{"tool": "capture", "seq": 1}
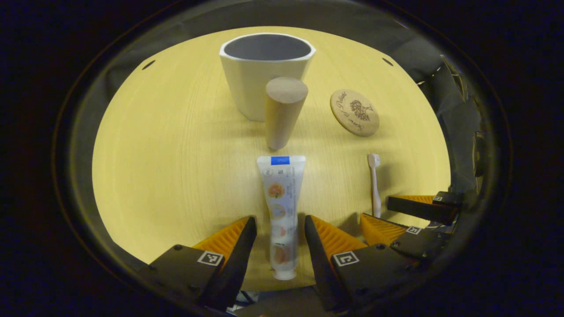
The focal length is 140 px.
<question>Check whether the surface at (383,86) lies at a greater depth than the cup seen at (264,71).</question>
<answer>yes</answer>
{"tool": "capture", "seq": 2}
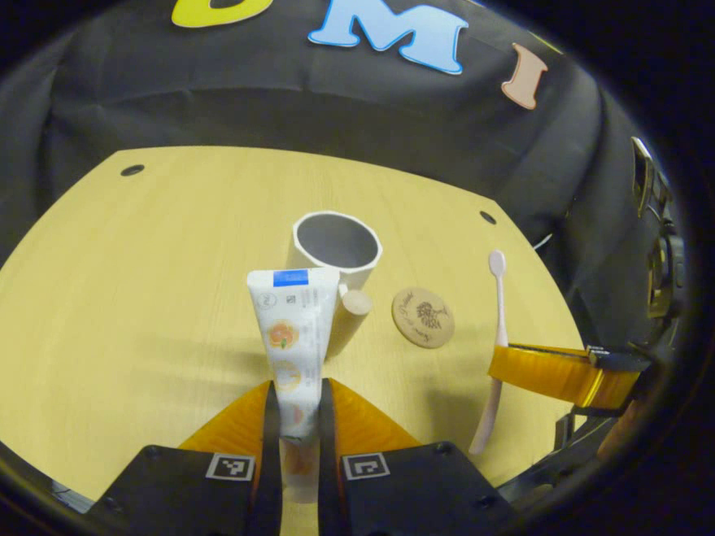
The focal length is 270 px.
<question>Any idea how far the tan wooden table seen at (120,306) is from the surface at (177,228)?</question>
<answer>Around 15.7 cm, point to point.</answer>
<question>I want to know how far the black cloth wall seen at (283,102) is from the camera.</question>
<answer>The black cloth wall seen at (283,102) sits about 48.7 cm away.</answer>
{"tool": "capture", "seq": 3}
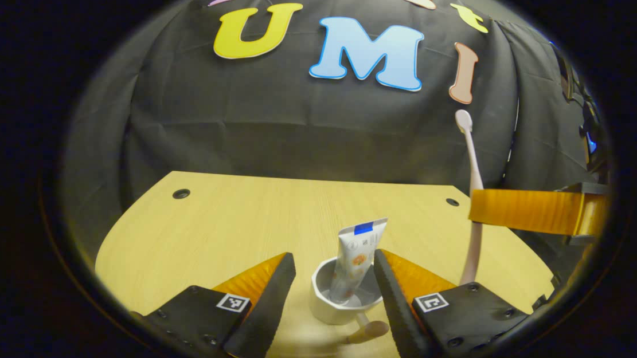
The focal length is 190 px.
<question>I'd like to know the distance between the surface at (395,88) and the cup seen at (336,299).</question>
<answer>Roughly 69.2 cm in a straight line.</answer>
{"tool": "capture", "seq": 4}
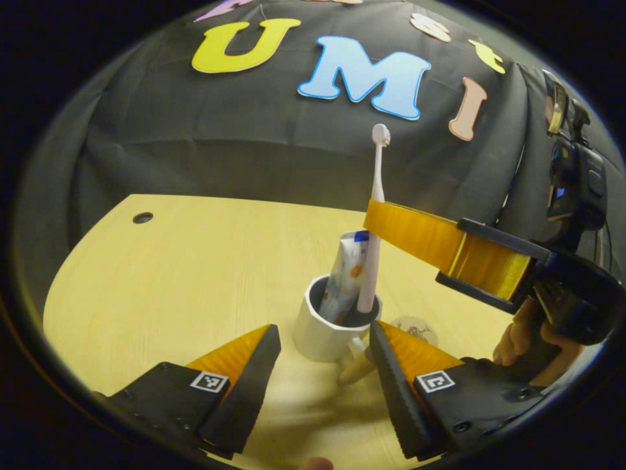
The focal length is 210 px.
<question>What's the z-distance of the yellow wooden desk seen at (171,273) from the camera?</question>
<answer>Looks like 33.2 cm.</answer>
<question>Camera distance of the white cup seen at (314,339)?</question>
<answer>21.8 cm from the camera.</answer>
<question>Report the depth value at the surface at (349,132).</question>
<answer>It's roughly 57.6 cm from the lens.</answer>
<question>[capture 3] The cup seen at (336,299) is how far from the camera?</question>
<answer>21.6 cm or so.</answer>
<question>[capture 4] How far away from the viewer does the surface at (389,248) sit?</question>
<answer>Looks like 57.5 cm.</answer>
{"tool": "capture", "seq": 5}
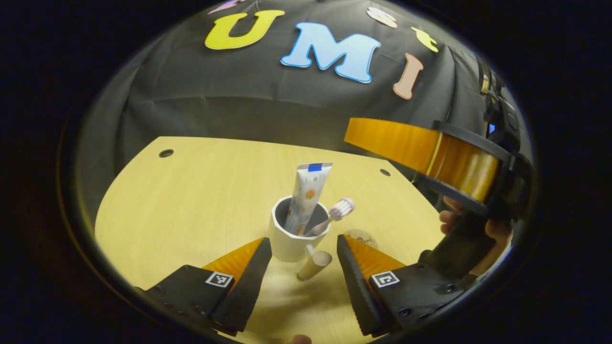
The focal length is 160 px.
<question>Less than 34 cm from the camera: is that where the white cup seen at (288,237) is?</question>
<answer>yes</answer>
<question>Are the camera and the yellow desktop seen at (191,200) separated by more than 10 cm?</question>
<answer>yes</answer>
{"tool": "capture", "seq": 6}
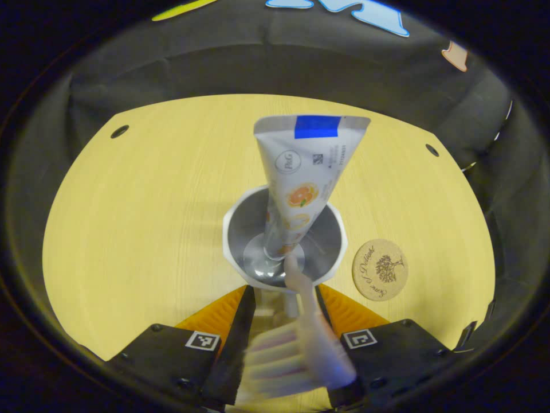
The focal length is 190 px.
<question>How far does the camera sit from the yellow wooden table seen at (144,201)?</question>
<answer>Close to 22.3 cm.</answer>
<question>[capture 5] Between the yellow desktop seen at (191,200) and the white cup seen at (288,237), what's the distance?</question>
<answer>Around 27.3 cm, point to point.</answer>
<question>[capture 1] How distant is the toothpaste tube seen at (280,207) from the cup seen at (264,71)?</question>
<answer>Best guess: 13.5 cm.</answer>
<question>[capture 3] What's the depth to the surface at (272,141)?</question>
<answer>Depth: 63.2 cm.</answer>
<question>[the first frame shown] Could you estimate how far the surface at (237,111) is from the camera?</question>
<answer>I'd say 16.5 cm.</answer>
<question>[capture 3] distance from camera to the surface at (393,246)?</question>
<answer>38.0 cm or so.</answer>
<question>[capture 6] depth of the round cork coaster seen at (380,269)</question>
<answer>About 20.5 cm from the camera.</answer>
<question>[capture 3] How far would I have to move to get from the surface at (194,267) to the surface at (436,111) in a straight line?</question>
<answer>91.2 cm</answer>
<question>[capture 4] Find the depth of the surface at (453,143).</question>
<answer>The camera is 59.5 cm from the surface at (453,143).</answer>
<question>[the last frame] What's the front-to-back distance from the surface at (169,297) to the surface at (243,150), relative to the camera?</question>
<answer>The gap is 11.6 cm.</answer>
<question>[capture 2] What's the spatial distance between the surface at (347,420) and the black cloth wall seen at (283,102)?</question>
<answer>They're about 67.3 cm apart.</answer>
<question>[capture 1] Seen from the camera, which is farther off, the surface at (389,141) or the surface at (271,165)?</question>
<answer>The farther one is the surface at (389,141).</answer>
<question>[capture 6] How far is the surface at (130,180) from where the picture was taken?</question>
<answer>About 23.8 cm from the camera.</answer>
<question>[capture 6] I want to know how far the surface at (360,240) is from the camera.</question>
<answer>Maybe 22.6 cm.</answer>
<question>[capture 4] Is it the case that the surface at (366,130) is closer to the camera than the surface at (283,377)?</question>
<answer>no</answer>
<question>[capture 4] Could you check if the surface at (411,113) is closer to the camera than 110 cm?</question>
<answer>yes</answer>
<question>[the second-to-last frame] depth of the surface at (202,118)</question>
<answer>Somewhere near 54.7 cm.</answer>
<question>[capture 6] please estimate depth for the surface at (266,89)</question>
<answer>Approximately 38.8 cm.</answer>
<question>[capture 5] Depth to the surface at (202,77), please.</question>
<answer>Somewhere near 41.3 cm.</answer>
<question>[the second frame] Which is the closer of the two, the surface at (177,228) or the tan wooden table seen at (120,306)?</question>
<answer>The tan wooden table seen at (120,306), it seems.</answer>
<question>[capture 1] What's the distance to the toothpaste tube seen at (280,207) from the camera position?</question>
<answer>It's roughly 13.4 cm from the lens.</answer>
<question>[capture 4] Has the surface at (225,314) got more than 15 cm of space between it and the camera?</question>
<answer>yes</answer>
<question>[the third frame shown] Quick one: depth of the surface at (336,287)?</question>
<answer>The camera is 20.3 cm from the surface at (336,287).</answer>
